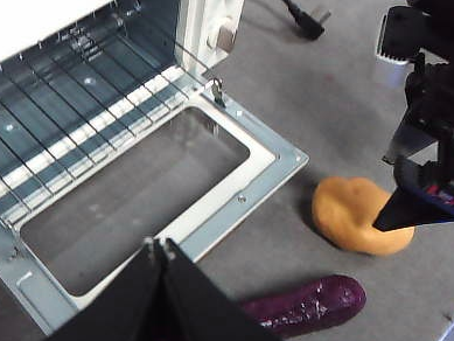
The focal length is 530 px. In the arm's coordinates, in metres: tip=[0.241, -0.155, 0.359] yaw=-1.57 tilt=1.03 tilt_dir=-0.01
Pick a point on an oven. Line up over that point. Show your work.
Oven: at (13, 20)
Spot straight below the gripper: below the picture
Offset right in the picture ≈ -0.104 m
Offset up in the picture ≈ 0.253 m
Picture right, in the arm's axes = (cos(yaw), sin(yaw)) = (cos(-1.57), sin(-1.57)) = (0.001, -1.000)
Picture up, in the arm's axes = (-sin(yaw), cos(yaw)) = (1.000, 0.001)
Move = offset right × picture right + offset up × picture up = -0.104 × (0.001, -1.000) + 0.253 × (1.000, 0.001) = (0.253, 0.104) m
New position = tip + move = (0.241, -0.155) + (0.253, 0.104) = (0.494, -0.051) m
Length of the move = √(0.253² + 0.104²) = 0.274 m
Lined up before the move (within 0.02 m)? 0.274 ≥ 0.02, so no
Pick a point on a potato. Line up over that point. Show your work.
Potato: at (360, 216)
Spot straight below the gripper: below the picture
Offset right in the picture ≈ 0.179 m
Offset up in the picture ≈ 0.193 m
Picture right, in the arm's axes = (cos(yaw), sin(yaw)) = (cos(-1.57), sin(-1.57)) = (0.001, -1.000)
Picture up, in the arm's axes = (-sin(yaw), cos(yaw)) = (1.000, 0.001)
Move = offset right × picture right + offset up × picture up = 0.179 × (0.001, -1.000) + 0.193 × (1.000, 0.001) = (0.193, -0.179) m
New position = tip + move = (0.241, -0.155) + (0.193, -0.179) = (0.434, -0.334) m
Length of the move = √(0.193² + (-0.179)²) = 0.263 m
Lined up before the move (within 0.02 m)? 0.263 ≥ 0.02, so no
